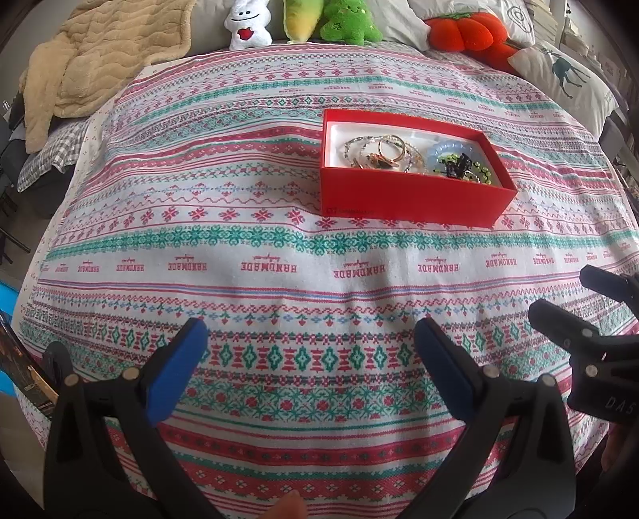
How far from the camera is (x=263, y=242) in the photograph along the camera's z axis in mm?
187

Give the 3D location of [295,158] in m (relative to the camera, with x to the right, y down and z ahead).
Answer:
(-0.015, -0.101, 0.251)

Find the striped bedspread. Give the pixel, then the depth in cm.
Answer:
[240,240], 18.6 cm

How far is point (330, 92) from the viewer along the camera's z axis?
1.045 feet

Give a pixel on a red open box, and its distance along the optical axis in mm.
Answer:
[411, 200], 187 mm

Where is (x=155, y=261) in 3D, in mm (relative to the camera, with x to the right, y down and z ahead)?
(-137, 9, 189)

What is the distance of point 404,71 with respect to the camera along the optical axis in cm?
33.5

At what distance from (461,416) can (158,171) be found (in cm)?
33.1

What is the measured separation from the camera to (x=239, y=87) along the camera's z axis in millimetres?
337

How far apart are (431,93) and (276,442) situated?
1.638 feet

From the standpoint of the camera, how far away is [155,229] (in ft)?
0.624

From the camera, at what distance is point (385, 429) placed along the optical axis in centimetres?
12.1

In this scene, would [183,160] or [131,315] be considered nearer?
[131,315]

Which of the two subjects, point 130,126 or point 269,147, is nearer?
point 269,147

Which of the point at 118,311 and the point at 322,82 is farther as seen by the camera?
the point at 322,82

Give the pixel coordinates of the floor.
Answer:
(14,255)

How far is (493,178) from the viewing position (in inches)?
7.15

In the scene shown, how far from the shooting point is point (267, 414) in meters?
0.127

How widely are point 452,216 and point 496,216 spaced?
0.052m

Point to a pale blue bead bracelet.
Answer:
(447,150)

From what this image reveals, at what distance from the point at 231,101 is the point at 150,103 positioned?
0.232 meters
